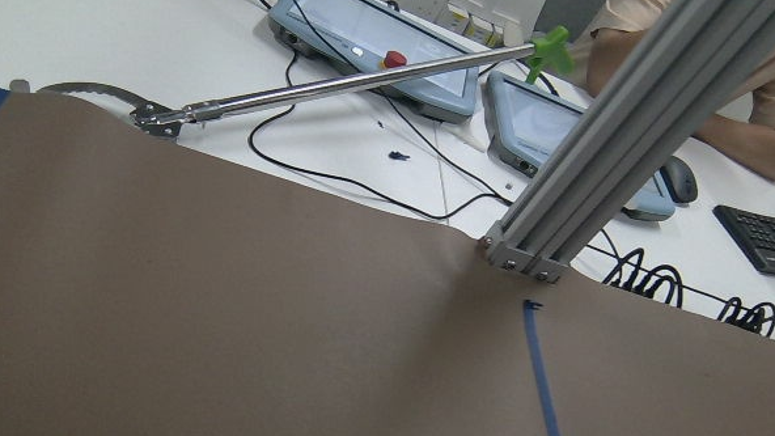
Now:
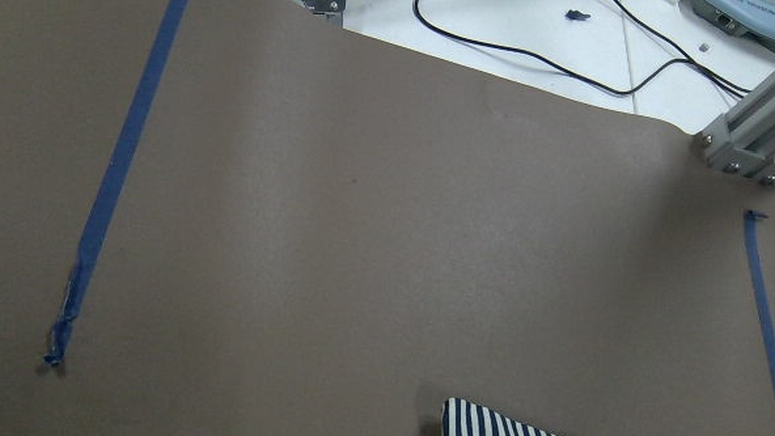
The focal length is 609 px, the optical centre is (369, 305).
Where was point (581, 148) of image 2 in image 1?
[378, 246]
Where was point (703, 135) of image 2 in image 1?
[485, 238]
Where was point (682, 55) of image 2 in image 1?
[490, 191]
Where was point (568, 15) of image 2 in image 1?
[391, 155]
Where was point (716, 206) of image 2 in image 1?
[499, 296]
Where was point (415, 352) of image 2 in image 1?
[199, 416]
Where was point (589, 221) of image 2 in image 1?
[382, 305]
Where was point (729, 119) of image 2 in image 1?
[503, 224]
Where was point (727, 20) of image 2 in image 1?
[527, 165]
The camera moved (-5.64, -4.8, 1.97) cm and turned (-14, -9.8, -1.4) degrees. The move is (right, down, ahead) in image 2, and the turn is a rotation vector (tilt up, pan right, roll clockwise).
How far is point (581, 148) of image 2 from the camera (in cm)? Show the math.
Match in image 1: (378, 246)
Lens distortion: small
Without the rotation = (378, 246) rotated by (14, 9.8, 1.4) degrees = (491, 88)
Shift in x = 491 - 581 = -90 px
Pixels from centre = 491 - 369 = 122 px
Depth = (focal length · move right - pixels from centre · move ahead) / shift = (609 · (-5.64) - 122 · 1.97) / (-90) = (-3434.76 - 240.34) / (-90) = -3675.1 / (-90) = 40.8 cm
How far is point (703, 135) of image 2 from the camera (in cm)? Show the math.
Match in image 1: (485, 238)
Lens distortion: small
Without the rotation = (485, 238) rotated by (14, 9.8, 1.4) degrees = (613, 76)
Shift in x = 613 - 703 = -90 px
Pixels from centre = 613 - 369 = 244 px
Depth = (focal length · move right - pixels from centre · move ahead) / shift = (609 · (-5.64) - 244 · 1.97) / (-90) = (-3434.76 - 480.68) / (-90) = -3915.44 / (-90) = 43.5 cm
